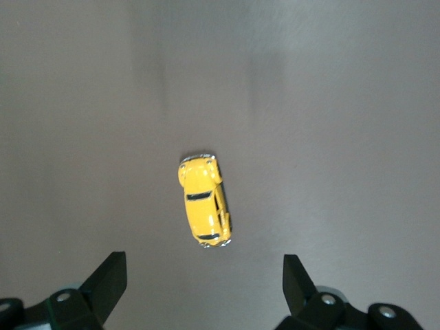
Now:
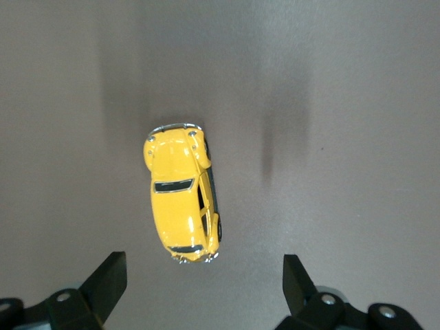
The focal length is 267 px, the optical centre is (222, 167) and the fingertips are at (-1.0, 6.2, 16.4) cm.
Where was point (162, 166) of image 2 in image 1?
[190, 184]
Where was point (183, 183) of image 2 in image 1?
[204, 194]
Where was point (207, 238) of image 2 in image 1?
[222, 229]
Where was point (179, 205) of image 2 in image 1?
[202, 208]
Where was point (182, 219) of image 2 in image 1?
[205, 217]
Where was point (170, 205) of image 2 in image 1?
[197, 209]
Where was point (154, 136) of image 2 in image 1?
[184, 164]
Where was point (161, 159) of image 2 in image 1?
[190, 179]
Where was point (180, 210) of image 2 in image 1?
[203, 211]
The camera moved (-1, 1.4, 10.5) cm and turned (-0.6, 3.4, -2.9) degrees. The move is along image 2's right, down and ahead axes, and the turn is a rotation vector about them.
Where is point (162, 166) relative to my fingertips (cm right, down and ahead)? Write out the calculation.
Same point in image 1: (190, 184)
Lens distortion: small
Corrected for the turn = (190, 184) rotated by (0.6, -3.4, 2.9) degrees = (173, 179)
Disparity in y = 179 - 166 = 13 px
Pixels from centre = 179 - 167 = 12 px
Depth = (focal length * move down - pixels from centre * move ahead) / disparity = (267 * 1.4 - 12 * 10.5) / 13 = (373.8 - 126) / 13 = 247.8 / 13 = 19.1 cm
Right of the camera = (x - centre x) * depth / focal length = (162 - 222) * 19.1 / 267 = -4.3 cm
Down from the camera = (y - centre y) * depth / focal length = (166 - 167) * 19.1 / 267 = -0.1 cm
Offset = (right, down, depth) - fingertips = (-4.3, -0.1, 19.1) - (-1.0, 6.2, 16.4) = (-3.3, -6.3, 2.7) cm
If I closed now, would that point be between the fingertips? no
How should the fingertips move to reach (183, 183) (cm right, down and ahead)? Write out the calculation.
Same point in image 1: (204, 194)
Lens distortion: small
Corrected for the turn = (204, 194) rotated by (0.6, -3.4, 2.9) degrees = (187, 190)
Disparity in y = 190 - 183 = 7 px, too small to triangulate
Depth: about 18.7 cm
Right of the camera = (x - centre x) * depth / focal length = (183 - 222) * 18.7 / 267 = -2.7 cm
Down from the camera = (y - centre y) * depth / focal length = (183 - 167) * 18.7 / 267 = 1.1 cm
Offset = (right, down, depth) - fingertips = (-2.7, 1.1, 18.7) - (-1.0, 6.2, 16.4) = (-1.7, -5.1, 2.3) cm
If I closed now, would that point be between the fingertips? no
